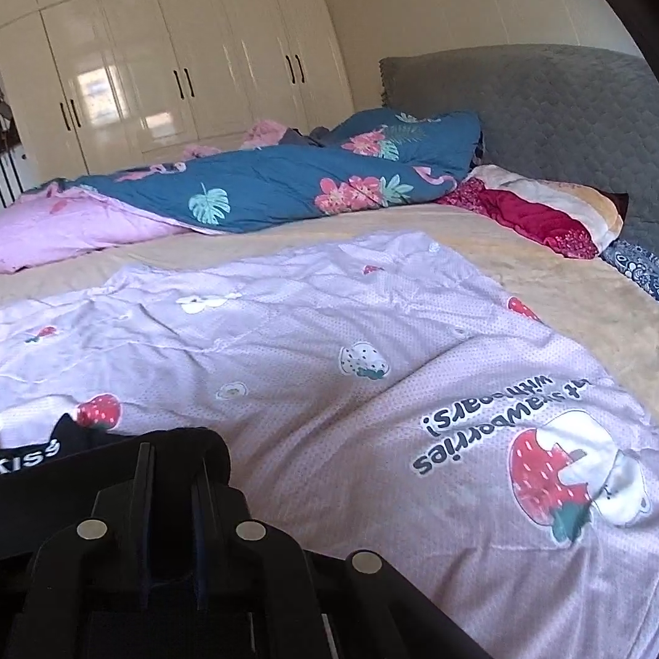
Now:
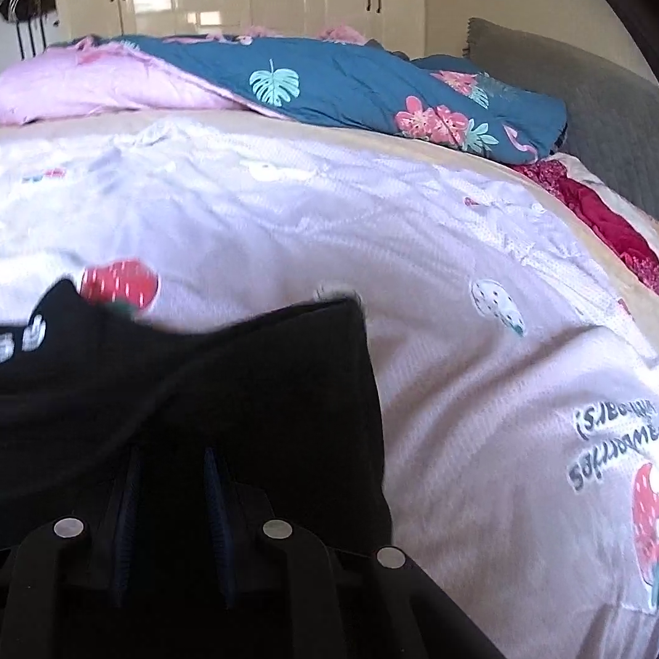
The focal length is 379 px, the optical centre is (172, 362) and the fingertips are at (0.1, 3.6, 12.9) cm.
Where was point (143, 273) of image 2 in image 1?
[112, 403]
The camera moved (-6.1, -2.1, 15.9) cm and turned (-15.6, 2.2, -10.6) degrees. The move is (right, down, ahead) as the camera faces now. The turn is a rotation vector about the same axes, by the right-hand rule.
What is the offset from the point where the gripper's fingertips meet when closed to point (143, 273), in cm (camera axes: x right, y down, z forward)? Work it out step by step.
Same point in image 1: (112, 403)
Lens distortion: small
Without the rotation = (112, 403) rotated by (15.6, -2.2, 10.6) degrees = (99, 286)
Parallax in x = 99 - 143 = -44 px
Pixels from centre = 99 - 172 = -73 px
Depth = (focal length * move right - pixels from centre * move ahead) / parallax = (379 * (-6.1) - (-73) * 15.9) / (-44) = (-2311.9 - (-1160.7)) / (-44) = -1151.2 / (-44) = 26.2 cm
Right of the camera = (x - centre x) * depth / focal length = (143 - 172) * 26.2 / 379 = -2.0 cm
Down from the camera = (y - centre y) * depth / focal length = (273 - 362) * 26.2 / 379 = -6.2 cm
Offset = (right, down, depth) - fingertips = (-2.0, -6.2, 26.2) - (0.1, 3.6, 12.9) = (-2.1, -9.8, 13.3) cm
If I closed now, would that point be between the fingertips? no
